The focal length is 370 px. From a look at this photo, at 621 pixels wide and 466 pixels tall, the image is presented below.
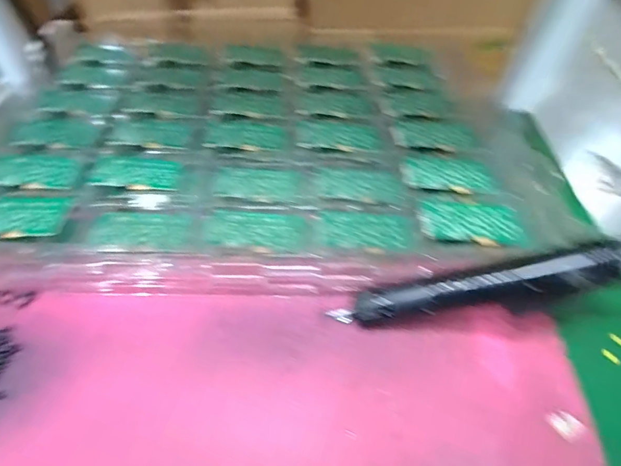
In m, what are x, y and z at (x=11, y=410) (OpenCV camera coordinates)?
(-0.240, 0.143, 0.274)

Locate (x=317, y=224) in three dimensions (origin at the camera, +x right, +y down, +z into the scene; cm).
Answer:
(0.6, -0.8, 38.4)

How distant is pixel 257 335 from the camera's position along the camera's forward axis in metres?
0.329

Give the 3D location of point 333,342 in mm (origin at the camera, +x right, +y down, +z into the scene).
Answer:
(19, 97, 332)

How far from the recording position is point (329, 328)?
0.338m

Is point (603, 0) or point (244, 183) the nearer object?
point (244, 183)

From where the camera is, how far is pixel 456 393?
1.025 ft

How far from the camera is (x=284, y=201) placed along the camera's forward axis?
0.407m

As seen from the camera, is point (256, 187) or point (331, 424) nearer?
point (331, 424)

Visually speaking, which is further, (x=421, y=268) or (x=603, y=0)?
(x=603, y=0)

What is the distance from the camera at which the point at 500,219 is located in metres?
0.393

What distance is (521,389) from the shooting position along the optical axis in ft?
1.046

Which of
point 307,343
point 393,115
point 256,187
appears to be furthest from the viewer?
point 393,115

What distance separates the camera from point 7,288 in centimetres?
33.2

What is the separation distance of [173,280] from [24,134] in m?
0.296

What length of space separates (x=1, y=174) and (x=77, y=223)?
127 mm

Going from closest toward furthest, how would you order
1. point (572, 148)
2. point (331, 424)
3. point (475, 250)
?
1. point (331, 424)
2. point (475, 250)
3. point (572, 148)

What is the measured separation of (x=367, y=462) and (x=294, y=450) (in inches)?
2.12

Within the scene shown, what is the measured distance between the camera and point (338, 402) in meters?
0.305

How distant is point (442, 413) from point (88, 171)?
42.2 centimetres

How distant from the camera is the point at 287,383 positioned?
0.311m

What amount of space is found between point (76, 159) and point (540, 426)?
1.695ft

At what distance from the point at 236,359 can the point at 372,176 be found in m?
0.247
